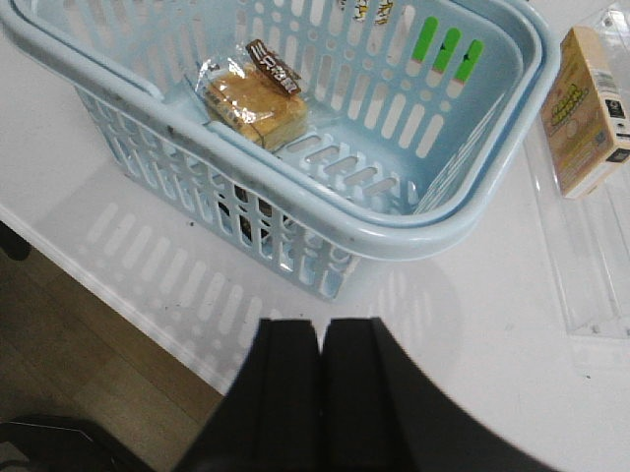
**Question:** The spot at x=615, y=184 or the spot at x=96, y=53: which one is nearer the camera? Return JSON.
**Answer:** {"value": "spot at x=96, y=53"}

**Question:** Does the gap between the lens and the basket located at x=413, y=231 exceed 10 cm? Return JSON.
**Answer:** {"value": true}

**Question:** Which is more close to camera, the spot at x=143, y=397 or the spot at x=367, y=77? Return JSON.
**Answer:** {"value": "spot at x=367, y=77"}

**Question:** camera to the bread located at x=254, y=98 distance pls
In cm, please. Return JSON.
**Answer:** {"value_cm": 43.5}

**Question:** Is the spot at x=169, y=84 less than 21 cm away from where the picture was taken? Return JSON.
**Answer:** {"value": false}

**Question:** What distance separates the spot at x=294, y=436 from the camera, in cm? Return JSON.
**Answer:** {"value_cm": 7.4}

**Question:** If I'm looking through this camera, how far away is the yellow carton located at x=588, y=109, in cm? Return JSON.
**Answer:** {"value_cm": 45.3}

